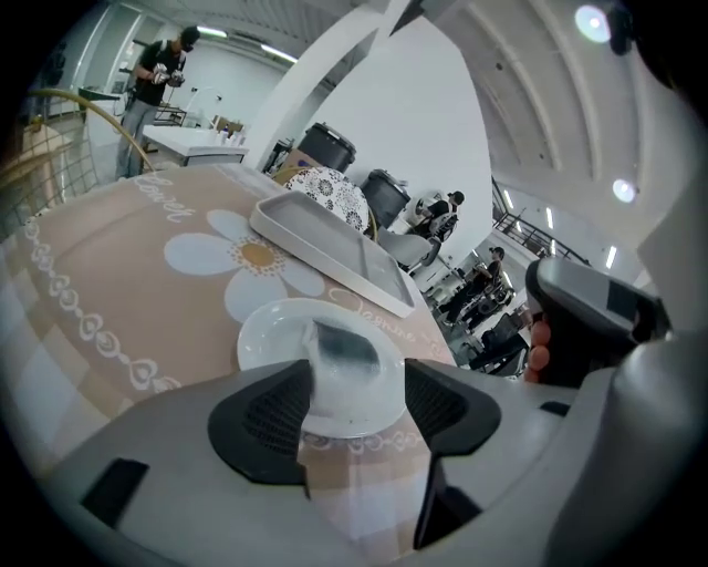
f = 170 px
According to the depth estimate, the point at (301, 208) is 35 cm from the camera.
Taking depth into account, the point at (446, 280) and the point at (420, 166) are 236 cm apart.
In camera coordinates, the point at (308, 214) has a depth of 35 cm.
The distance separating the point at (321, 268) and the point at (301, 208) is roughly 21 cm.
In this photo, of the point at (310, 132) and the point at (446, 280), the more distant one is the point at (446, 280).
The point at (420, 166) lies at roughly 215 cm from the camera.
